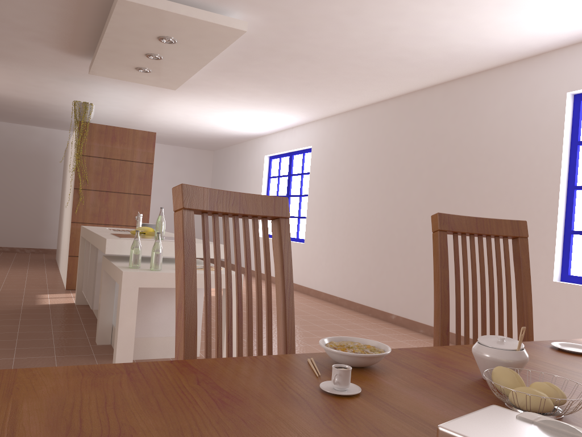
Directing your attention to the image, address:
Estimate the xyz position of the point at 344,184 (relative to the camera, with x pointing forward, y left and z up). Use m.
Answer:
(6.52, -0.69, 0.44)

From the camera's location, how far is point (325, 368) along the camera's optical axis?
2.98ft

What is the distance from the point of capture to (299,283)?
7414mm

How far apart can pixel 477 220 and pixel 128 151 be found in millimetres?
5378

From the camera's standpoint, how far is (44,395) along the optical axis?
0.68 m

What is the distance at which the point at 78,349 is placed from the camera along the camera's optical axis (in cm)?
351

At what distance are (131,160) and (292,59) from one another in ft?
8.73

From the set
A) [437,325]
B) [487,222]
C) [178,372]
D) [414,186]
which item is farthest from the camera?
[414,186]

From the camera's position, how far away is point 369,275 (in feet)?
19.3

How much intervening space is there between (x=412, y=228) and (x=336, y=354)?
4.52 meters

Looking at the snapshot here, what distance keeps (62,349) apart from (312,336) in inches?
80.6

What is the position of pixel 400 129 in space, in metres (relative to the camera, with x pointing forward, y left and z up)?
(5.57, -1.21, 0.98)

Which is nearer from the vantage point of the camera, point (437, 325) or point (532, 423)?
point (532, 423)

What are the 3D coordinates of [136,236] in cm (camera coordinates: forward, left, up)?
(308, 94, -11)

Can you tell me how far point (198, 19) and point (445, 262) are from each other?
2.75 m

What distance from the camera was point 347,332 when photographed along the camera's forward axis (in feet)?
15.7

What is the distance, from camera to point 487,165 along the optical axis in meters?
4.44

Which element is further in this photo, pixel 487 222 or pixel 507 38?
pixel 507 38

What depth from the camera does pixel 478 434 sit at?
52 centimetres

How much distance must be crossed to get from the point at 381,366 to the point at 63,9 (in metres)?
3.98

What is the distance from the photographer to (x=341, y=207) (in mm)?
6540

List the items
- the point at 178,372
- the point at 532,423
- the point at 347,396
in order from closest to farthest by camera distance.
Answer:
the point at 532,423 < the point at 347,396 < the point at 178,372

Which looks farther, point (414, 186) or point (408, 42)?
point (414, 186)
